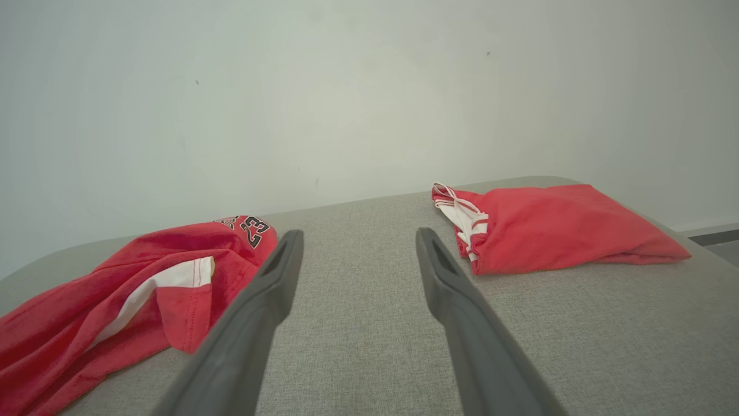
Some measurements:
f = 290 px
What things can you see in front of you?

I can see two red cloth items on a grey fabric-covered surface, a pale wall behind them, and two grey gripper fingers.

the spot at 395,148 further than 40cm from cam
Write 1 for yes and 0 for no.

1

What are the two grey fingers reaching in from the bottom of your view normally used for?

They are normally used for gripping and picking things up.

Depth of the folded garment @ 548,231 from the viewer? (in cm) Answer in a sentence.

The z-distance from the camera to the folded garment @ 548,231 is 27.2cm.

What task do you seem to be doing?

I seem to be handling or folding clothes, though nothing is between my gripper fingers right now.

